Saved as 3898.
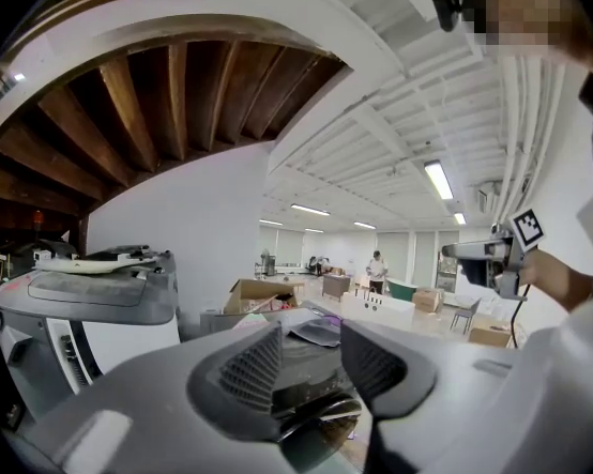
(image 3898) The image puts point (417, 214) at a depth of 3.8 m.
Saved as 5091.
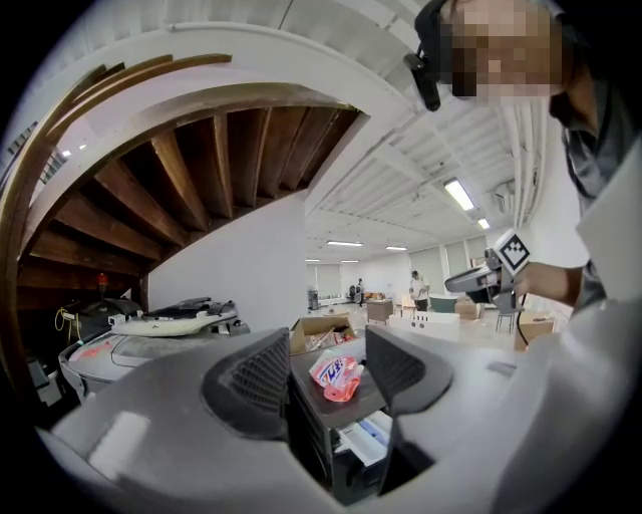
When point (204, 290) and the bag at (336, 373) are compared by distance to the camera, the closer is the bag at (336, 373).
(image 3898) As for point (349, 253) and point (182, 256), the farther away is point (349, 253).
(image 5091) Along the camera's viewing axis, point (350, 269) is 6.7 m out.
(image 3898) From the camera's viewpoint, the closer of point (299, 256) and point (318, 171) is point (318, 171).
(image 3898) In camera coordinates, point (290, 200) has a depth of 4.4 m.
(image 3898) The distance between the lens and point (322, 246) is 6.7 m.
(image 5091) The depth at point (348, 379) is 0.4 m.
